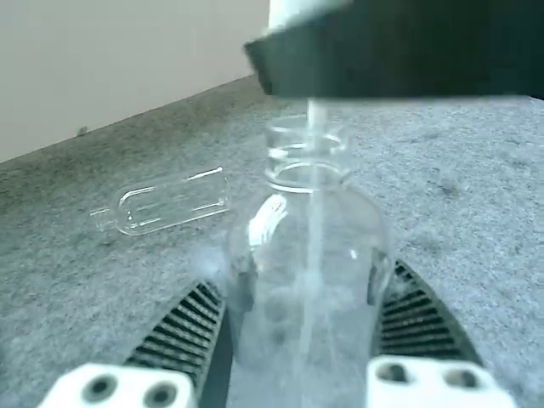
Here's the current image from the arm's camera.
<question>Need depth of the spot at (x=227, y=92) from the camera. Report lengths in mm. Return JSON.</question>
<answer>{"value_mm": 574}</answer>
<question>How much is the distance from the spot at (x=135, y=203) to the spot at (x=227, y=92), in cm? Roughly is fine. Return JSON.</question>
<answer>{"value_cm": 28}</answer>
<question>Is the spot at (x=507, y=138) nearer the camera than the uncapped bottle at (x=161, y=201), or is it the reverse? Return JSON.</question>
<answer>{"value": "uncapped bottle at (x=161, y=201)"}</answer>
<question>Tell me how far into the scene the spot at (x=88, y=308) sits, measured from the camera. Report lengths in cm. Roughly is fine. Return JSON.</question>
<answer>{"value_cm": 26}</answer>
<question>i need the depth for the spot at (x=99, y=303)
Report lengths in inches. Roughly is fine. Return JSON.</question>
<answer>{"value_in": 10}</answer>
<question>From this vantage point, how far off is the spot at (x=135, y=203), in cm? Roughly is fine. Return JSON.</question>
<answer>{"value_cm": 35}</answer>
